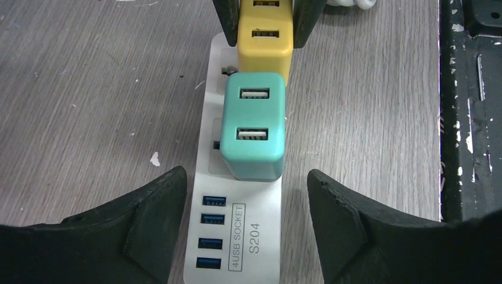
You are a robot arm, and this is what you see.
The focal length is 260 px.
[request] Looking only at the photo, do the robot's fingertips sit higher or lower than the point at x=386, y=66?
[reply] lower
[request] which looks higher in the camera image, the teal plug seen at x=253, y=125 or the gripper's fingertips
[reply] the teal plug seen at x=253, y=125
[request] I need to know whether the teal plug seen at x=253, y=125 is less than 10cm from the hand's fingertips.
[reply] yes
